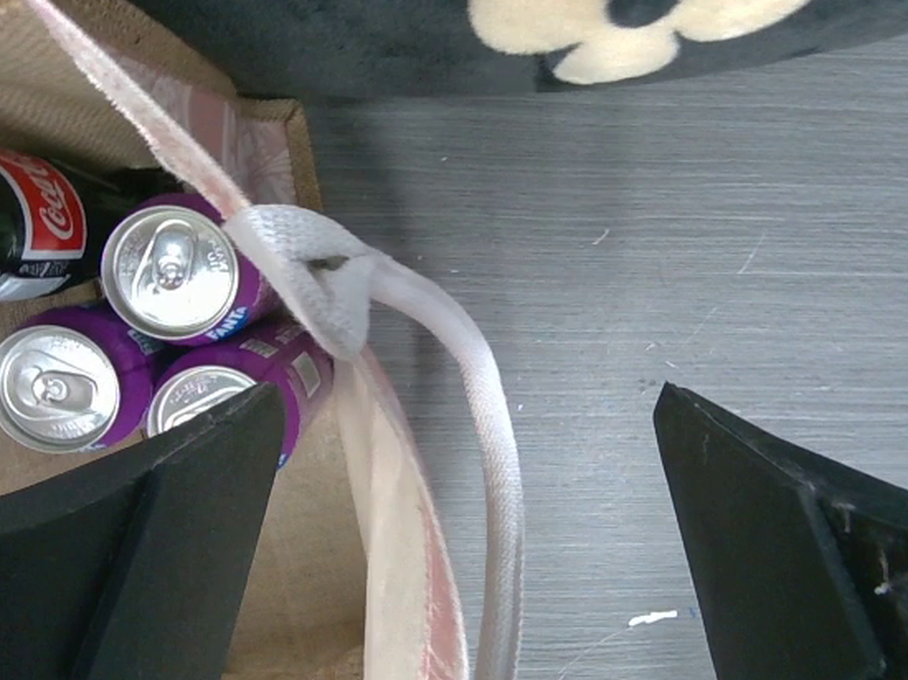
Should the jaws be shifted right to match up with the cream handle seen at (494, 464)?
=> yes
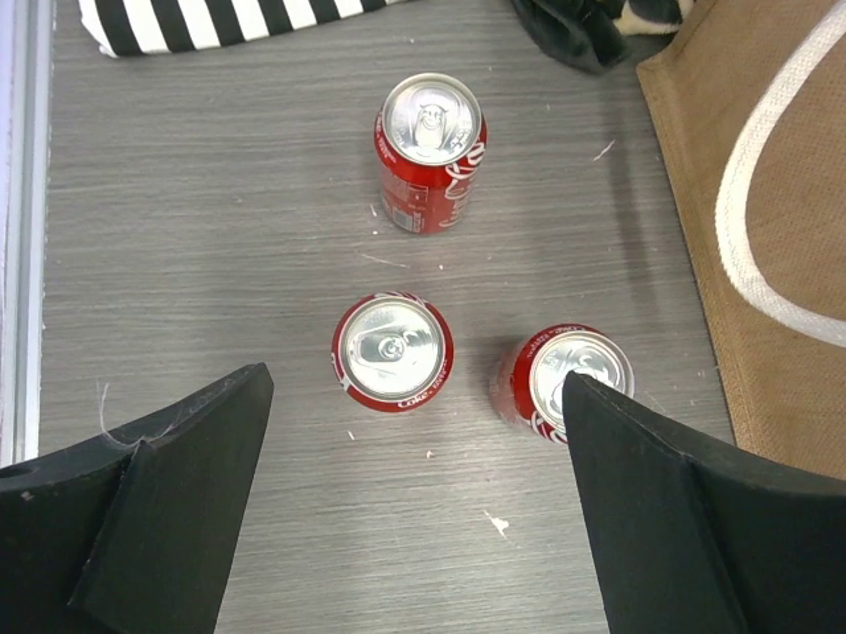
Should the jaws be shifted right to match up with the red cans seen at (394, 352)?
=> no
